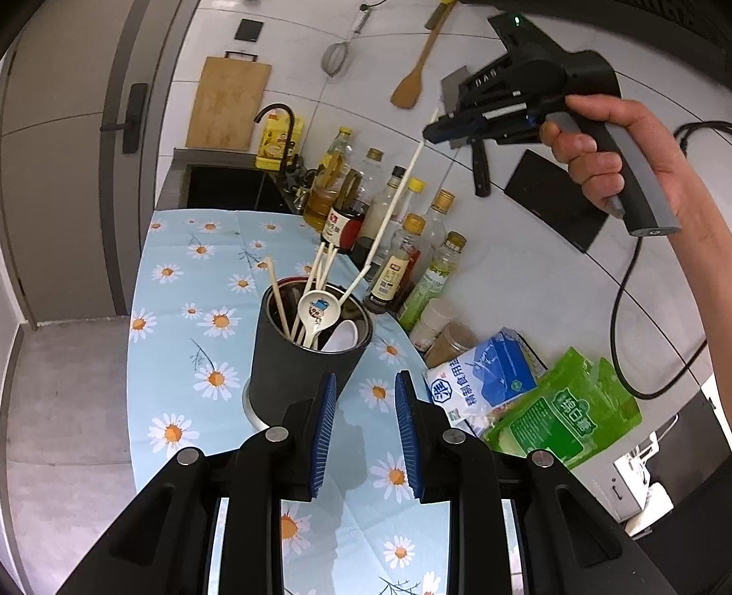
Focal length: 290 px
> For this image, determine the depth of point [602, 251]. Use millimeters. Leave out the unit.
309
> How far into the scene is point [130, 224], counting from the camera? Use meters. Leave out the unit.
0.943
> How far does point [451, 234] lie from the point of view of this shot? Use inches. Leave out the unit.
18.7
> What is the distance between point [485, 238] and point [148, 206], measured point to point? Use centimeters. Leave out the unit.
124.3
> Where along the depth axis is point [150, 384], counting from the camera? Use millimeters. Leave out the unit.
288
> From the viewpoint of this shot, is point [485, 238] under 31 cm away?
No
